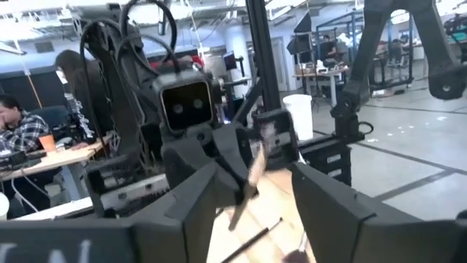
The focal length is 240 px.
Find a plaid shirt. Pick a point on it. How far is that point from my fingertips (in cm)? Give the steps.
Where the fingertips would meet: pixel (257, 175), depth ≈ 11.0 cm
Plaid shirt: pixel (20, 137), depth ≈ 198.7 cm
Ahead = object depth - fingertip depth = 198.7 - 11.0 = 187.7 cm
Right of the fingertips ≈ -184.1 cm
Down from the fingertips ≈ 1.5 cm
Straight-line distance = √(ahead² + right² + down²) = √(187.7² + (-184.1)² + 1.5²) = 262.9 cm
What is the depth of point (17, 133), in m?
2.002
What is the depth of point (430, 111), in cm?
340.6
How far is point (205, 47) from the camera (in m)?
4.275
